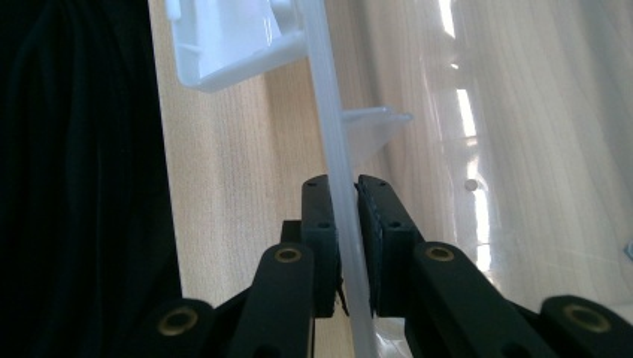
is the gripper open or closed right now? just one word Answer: closed
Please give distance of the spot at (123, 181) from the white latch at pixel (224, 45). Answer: About 13.4 cm.
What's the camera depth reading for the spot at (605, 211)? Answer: About 16.7 cm.
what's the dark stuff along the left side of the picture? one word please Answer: fabric
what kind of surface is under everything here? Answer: it's a light wood-grain tabletop.
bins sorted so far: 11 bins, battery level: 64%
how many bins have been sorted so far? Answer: 11 bins have been sorted so far.
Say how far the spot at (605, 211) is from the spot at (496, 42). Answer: About 10.5 cm.
